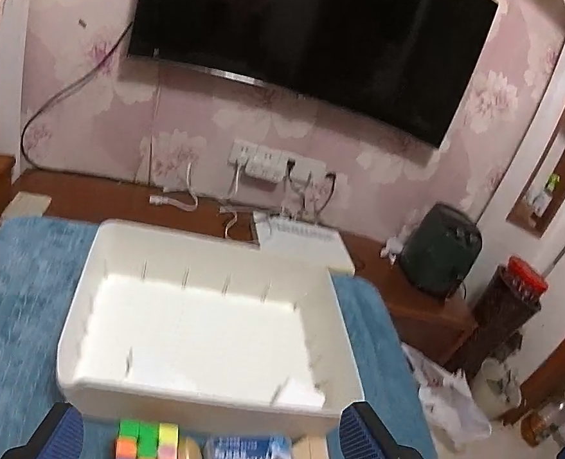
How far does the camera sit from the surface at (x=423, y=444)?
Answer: about 16.9 inches
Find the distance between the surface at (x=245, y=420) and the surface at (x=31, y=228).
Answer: about 16.7 inches
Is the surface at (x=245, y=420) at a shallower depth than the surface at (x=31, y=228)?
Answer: yes
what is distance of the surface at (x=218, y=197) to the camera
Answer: about 54.2 inches
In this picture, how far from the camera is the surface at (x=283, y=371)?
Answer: about 17.5 inches
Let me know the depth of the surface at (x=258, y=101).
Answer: about 47.9 inches
